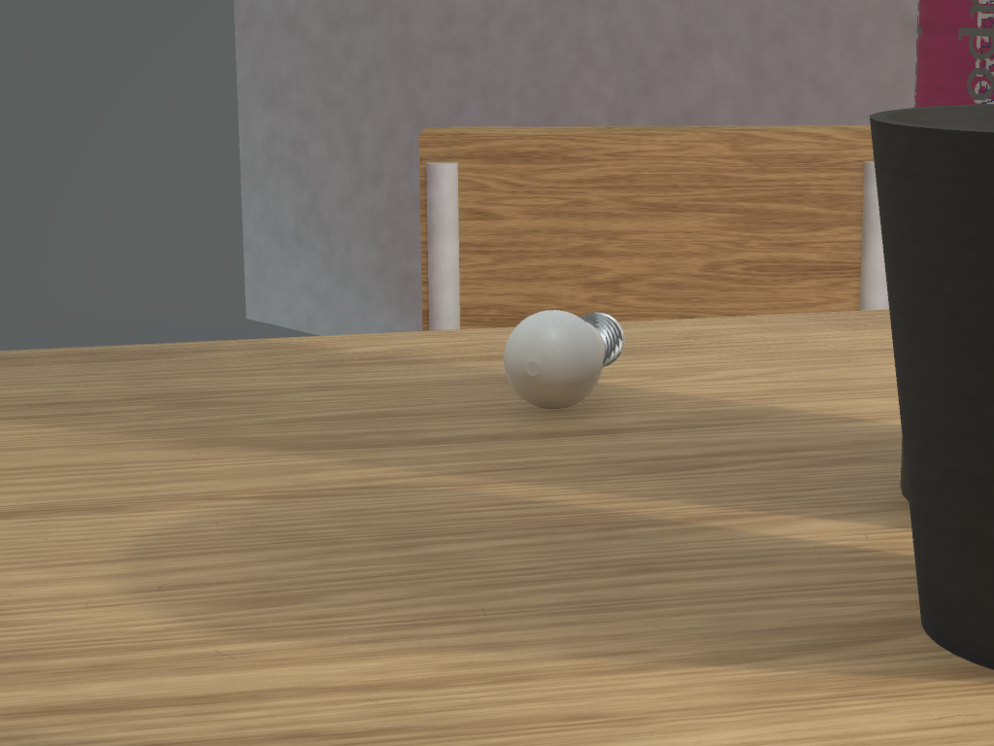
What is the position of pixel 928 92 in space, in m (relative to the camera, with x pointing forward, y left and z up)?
(0.403, -0.096, 0.062)

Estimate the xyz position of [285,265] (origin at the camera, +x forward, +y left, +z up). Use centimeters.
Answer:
(529.7, 61.9, 31.4)

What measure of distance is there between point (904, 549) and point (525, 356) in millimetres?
151

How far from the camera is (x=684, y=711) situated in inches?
11.94

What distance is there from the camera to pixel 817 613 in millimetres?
350

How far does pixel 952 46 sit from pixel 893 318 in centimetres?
9.2

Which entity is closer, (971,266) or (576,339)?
(971,266)

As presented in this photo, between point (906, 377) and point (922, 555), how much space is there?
0.034 metres

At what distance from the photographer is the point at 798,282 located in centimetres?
158.4

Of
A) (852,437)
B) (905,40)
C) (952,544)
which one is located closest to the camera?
(952,544)

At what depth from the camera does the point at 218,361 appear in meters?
0.596

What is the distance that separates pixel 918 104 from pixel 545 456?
5.19 inches

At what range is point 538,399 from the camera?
51.4 cm

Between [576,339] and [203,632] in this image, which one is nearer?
[203,632]

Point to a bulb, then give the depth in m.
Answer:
(560, 356), 0.508 m

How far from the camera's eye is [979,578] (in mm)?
317

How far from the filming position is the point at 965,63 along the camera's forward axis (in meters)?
0.388

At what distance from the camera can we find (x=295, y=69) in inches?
201.46
